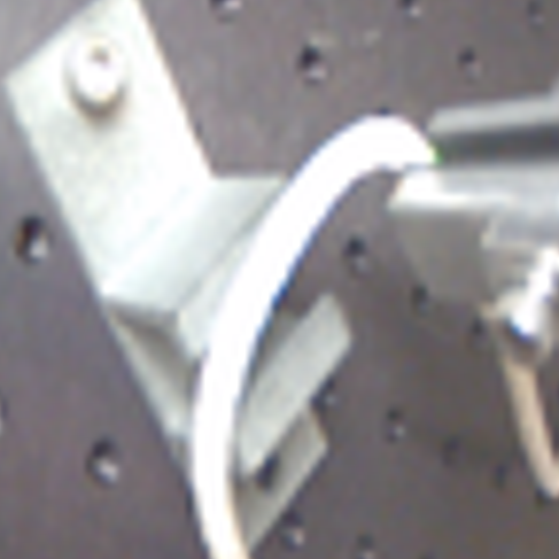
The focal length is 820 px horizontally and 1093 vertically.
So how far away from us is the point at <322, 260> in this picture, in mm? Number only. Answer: 183
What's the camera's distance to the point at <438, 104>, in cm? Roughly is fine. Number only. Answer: 21
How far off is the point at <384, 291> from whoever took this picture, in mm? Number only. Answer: 196
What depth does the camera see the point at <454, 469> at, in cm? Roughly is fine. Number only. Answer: 22
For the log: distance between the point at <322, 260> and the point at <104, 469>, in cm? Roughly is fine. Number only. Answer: 6
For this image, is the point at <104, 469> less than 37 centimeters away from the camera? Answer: yep
